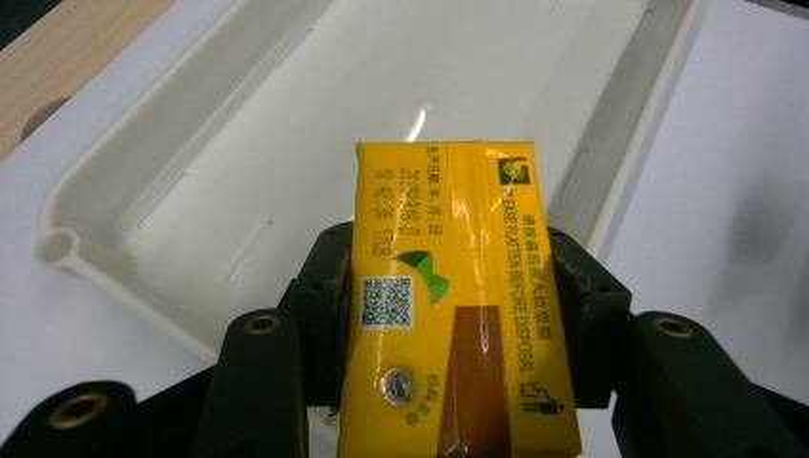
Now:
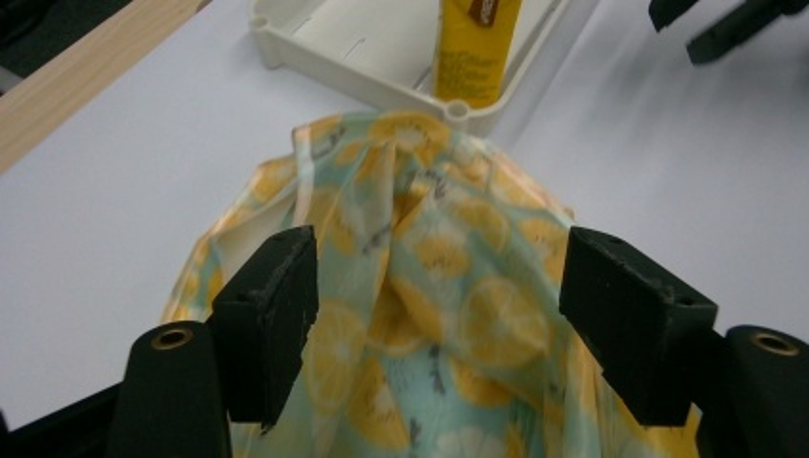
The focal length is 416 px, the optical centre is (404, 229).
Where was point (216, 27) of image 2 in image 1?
[26, 195]
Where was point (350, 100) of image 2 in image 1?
hidden
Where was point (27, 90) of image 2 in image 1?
out of view
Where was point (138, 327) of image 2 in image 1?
out of view
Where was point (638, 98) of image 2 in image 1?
[726, 337]
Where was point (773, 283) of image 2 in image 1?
out of view
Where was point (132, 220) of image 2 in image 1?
out of view
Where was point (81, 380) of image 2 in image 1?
out of view
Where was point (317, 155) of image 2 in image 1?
out of view
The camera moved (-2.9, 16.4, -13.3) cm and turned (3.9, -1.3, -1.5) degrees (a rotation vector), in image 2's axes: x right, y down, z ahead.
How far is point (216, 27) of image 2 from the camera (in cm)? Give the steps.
Match in image 1: (26, 195)
Lens distortion: small
Corrected for the turn = (26, 195) rotated by (-3.9, 1.3, 1.5) degrees = (45, 214)
Shift in y = 214 − 27 = 187 px
Pixels from centre = 214 − 229 = -15 px
Depth = (focal length × move down − pixels from centre × move ahead) / shift = (416 × 16.4 − (-15) × (-13.3)) / 187 = (6822.4 − 199.5) / 187 = 6622.9 / 187 = 35.4 cm
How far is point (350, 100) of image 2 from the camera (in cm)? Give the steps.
Match in image 1: hidden, so can't triangulate
Estimated depth ≈ 31.2 cm
